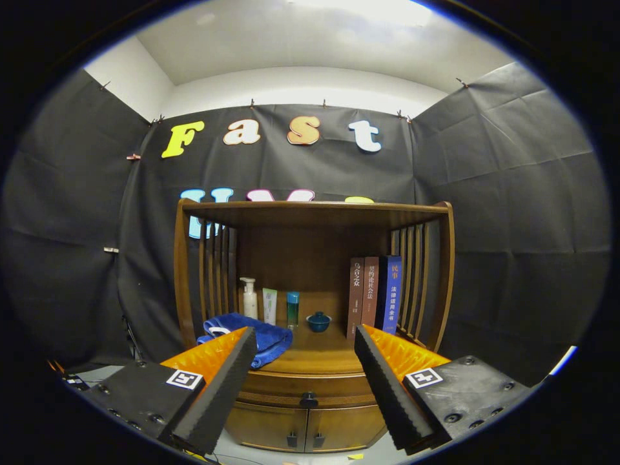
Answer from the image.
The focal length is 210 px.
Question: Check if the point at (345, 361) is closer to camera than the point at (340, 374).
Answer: no

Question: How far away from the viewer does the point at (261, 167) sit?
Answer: 1168 millimetres

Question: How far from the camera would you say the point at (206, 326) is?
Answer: 399 millimetres

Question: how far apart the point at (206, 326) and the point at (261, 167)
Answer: 1030 millimetres

